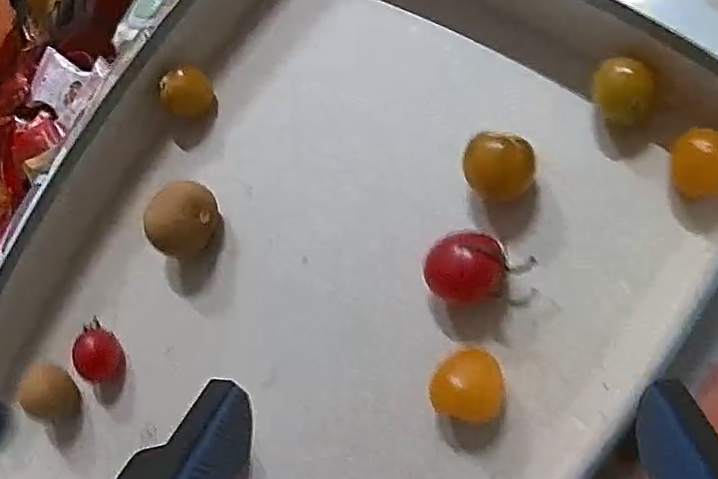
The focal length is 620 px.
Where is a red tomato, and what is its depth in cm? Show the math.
Position in the image: (466, 265)
Opposite edges: (424, 273), (505, 263)
Span in pixels = √((505 − 424)² + (273 − 263)²) = 82 px
Real span ≈ 2.4 cm
Distance from the camera = focal length × real span ÷ span in pixels = 620 × 2.4 ÷ 82 = 18.1 cm
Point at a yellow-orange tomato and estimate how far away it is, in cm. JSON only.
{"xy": [698, 158], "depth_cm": 17.2}
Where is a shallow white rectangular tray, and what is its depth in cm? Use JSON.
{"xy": [360, 36], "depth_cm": 22.6}
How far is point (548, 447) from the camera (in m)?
0.175
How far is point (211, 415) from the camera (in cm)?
9.8
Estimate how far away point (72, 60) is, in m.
0.470
